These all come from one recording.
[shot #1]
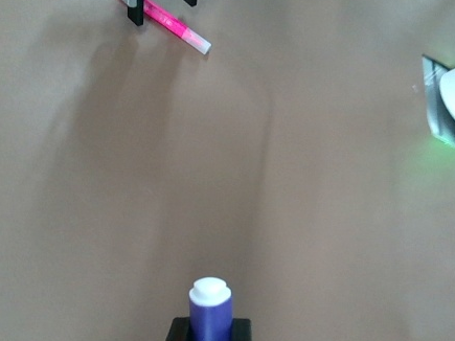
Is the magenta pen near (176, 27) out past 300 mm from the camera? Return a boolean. True
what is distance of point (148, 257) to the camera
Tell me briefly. About 375 mm.
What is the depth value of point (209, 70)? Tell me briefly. Maybe 520 mm.
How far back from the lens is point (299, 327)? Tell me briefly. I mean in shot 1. Close to 402 mm.
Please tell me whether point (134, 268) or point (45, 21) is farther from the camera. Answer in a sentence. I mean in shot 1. The farther one is point (45, 21).
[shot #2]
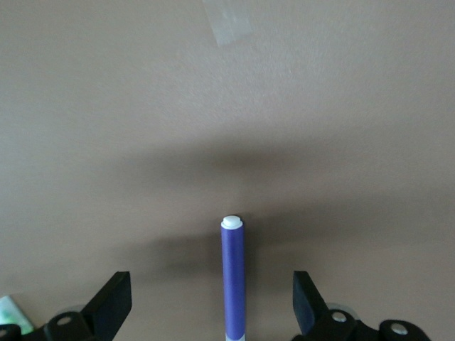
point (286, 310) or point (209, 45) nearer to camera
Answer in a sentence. Point (209, 45) is the nearer one.
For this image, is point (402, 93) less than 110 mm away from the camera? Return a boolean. False
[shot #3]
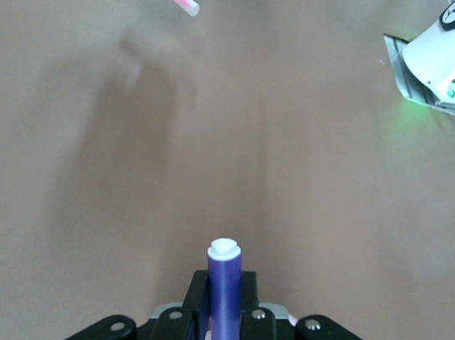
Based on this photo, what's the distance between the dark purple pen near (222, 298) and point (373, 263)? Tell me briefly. About 301 mm apart.
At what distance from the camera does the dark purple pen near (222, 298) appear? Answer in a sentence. It's about 151 mm away.
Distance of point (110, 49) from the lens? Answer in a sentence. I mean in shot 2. The depth is 179 mm.
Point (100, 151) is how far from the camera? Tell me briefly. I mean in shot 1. Approximately 407 mm.
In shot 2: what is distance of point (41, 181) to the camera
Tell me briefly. Around 200 mm.
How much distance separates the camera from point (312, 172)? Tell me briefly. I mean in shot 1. 511 mm.
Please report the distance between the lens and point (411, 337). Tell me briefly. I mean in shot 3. Maybe 350 mm.
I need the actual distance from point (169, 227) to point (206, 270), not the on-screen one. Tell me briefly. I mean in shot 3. About 185 mm, straight-line.
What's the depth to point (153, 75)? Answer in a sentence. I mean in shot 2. The camera is 182 mm from point (153, 75).
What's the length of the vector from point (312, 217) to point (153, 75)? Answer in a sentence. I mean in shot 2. My estimate is 147 mm.
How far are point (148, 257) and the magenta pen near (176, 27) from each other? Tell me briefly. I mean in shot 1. approx 296 mm
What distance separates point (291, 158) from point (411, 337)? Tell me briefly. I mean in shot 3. Roughly 252 mm.
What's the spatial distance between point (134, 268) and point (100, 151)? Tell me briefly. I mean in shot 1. Approximately 123 mm.
